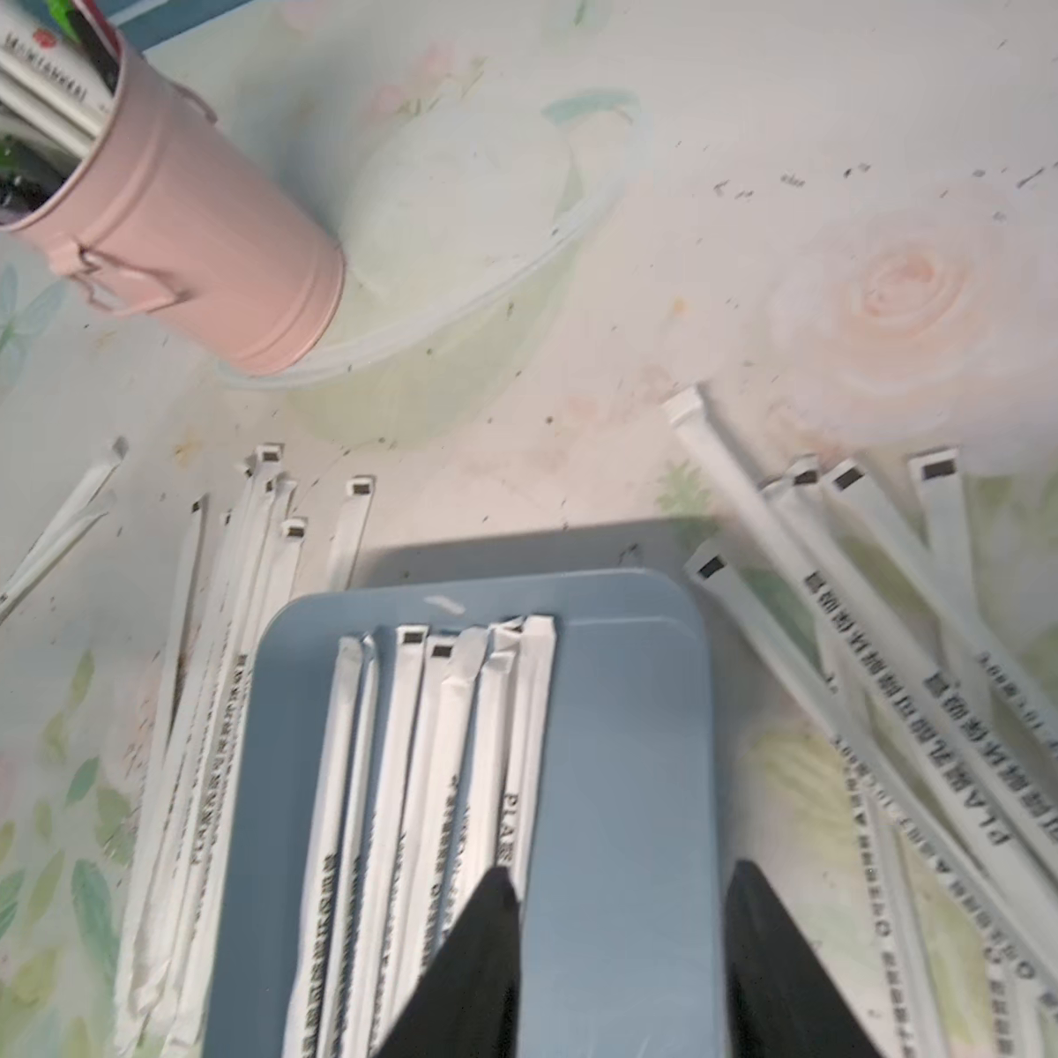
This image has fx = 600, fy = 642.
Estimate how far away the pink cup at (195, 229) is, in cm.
27.8
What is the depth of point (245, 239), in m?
0.286
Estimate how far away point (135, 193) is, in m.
0.247
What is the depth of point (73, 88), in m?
0.241
